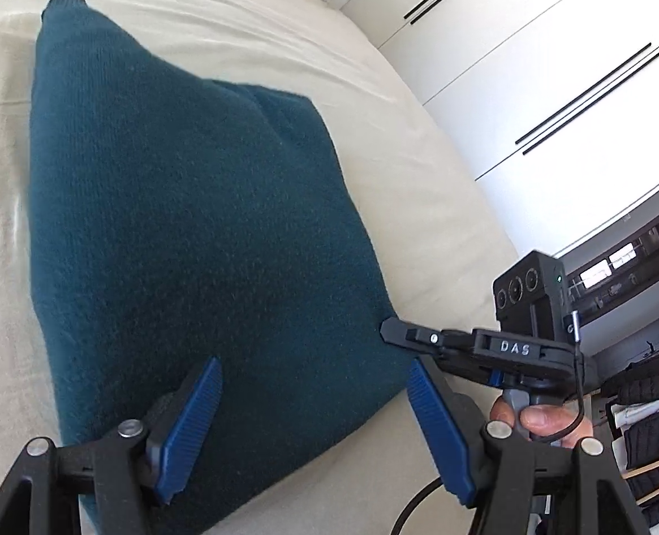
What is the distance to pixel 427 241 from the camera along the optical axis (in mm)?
420

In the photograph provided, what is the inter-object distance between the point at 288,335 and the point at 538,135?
1.665 metres

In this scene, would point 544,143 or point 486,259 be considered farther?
point 544,143

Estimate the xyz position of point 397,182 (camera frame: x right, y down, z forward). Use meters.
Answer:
(0.091, -0.112, 0.447)

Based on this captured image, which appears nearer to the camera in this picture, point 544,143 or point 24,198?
point 24,198

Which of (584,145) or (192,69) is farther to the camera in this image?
(584,145)

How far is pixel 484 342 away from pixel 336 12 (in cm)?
126.3

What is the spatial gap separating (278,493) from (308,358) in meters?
0.075

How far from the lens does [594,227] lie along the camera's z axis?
1.236 meters

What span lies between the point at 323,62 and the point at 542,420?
0.583 meters

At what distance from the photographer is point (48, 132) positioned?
0.107m

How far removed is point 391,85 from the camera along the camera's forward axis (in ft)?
2.628

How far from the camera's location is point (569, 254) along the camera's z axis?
1336 mm

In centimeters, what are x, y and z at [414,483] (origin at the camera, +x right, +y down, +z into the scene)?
(6.1, 15.1, 20.5)

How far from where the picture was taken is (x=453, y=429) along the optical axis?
76 mm

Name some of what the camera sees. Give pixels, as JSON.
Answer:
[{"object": "folded dark teal knit garment", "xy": [193, 262]}]

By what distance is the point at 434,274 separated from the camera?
38.7cm

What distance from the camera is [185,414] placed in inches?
3.06
